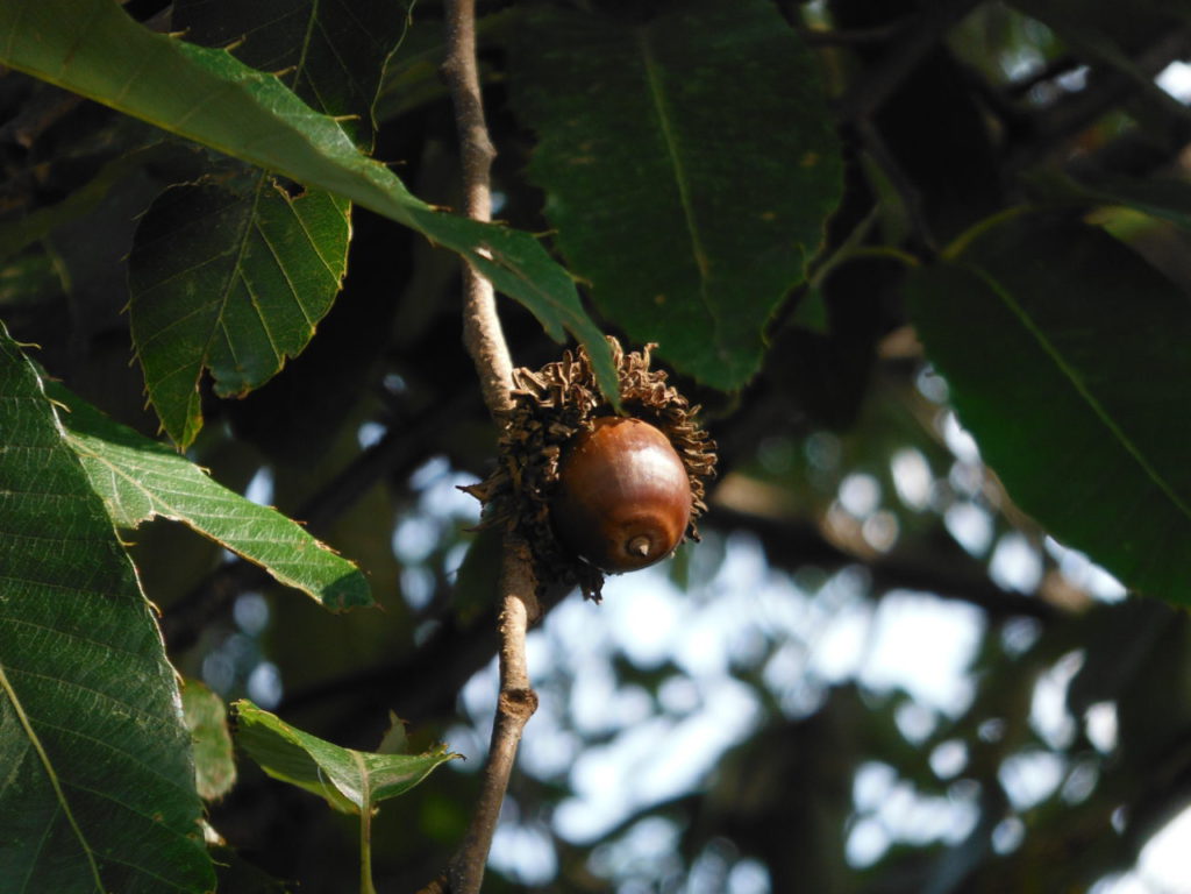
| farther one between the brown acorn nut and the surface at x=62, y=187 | the surface at x=62, y=187 |
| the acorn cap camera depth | 24.6 centimeters |
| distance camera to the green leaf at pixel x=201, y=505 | 25.6 centimeters |
